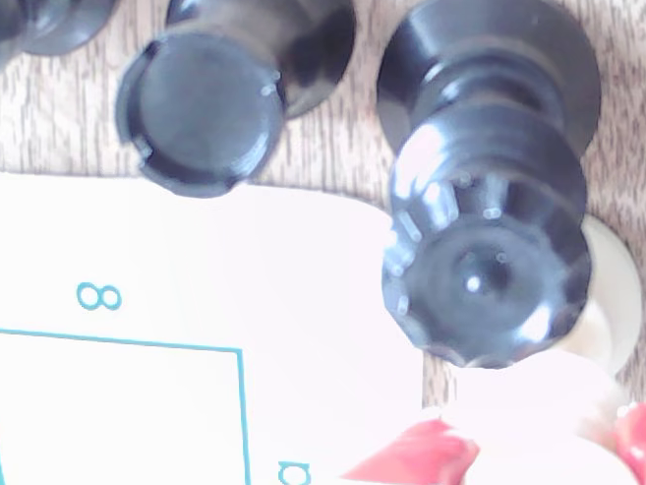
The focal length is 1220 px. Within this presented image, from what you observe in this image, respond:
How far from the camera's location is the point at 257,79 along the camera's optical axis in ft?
0.35

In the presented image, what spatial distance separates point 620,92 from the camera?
5.24 inches

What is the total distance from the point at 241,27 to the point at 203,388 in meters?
0.06

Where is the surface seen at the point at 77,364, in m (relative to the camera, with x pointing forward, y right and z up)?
(0.156, -0.033, -0.016)

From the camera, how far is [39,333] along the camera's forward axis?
0.15 meters

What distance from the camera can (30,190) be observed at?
14.7 centimetres

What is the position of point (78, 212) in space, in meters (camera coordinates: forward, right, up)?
(0.147, -0.031, 0.003)

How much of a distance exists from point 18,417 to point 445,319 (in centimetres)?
9.0

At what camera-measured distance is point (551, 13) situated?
4.98 inches

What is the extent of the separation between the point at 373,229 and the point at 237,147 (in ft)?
0.12

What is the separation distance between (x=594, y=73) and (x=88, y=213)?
2.49 inches

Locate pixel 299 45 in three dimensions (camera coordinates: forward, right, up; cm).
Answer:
(11.9, -0.3, 1.9)

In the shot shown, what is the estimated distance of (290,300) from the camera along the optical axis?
14.8 cm

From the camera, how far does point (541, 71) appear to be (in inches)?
4.65

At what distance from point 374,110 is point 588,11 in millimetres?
27

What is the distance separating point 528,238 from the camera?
8.8cm

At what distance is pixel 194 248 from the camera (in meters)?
0.15
